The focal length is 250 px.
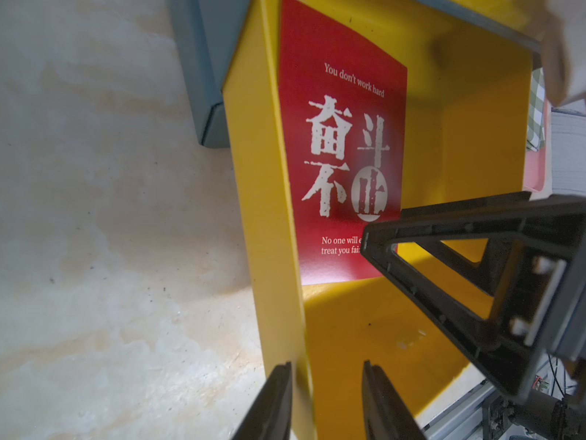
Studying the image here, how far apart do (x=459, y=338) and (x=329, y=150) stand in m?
0.10

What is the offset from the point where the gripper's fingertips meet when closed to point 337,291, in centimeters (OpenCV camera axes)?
(2.2, -0.6, 8.1)

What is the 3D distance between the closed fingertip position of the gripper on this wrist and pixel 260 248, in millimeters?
51

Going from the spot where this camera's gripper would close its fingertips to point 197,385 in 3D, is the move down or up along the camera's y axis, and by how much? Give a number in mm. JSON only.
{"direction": "down", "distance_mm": 58}

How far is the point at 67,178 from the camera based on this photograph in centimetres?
15.8

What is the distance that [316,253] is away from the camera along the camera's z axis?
13.1 centimetres

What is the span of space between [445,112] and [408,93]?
4.6cm

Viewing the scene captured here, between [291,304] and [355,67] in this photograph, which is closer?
[291,304]

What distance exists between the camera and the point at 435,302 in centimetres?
9.4

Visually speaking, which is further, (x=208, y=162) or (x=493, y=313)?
(x=208, y=162)

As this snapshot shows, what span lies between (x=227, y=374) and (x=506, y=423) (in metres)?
0.48

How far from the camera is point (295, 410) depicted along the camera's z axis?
9.8cm

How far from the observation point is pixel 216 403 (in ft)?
0.61

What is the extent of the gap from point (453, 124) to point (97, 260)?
0.27 metres

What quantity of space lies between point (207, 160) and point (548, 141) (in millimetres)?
755

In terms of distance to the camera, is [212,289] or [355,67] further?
[212,289]

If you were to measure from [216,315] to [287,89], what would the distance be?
154mm

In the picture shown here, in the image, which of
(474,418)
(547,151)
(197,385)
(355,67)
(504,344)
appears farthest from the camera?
(547,151)

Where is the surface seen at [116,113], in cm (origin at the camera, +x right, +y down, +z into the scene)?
(-10.8, -6.2, 16.8)

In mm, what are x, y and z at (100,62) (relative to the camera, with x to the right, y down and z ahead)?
(-115, -89, 166)

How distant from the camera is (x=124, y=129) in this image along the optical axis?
0.17m

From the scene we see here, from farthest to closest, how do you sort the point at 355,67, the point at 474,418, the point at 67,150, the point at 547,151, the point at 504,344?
1. the point at 547,151
2. the point at 474,418
3. the point at 67,150
4. the point at 355,67
5. the point at 504,344

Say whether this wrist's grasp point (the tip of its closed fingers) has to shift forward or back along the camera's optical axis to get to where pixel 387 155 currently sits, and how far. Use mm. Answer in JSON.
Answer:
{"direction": "forward", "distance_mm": 59}

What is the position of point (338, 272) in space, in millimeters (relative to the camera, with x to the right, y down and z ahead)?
(27, 29, 138)

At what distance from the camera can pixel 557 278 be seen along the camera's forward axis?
0.200 feet

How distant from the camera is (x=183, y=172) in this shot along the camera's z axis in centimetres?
18.4

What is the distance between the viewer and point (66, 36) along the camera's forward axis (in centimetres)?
16.0
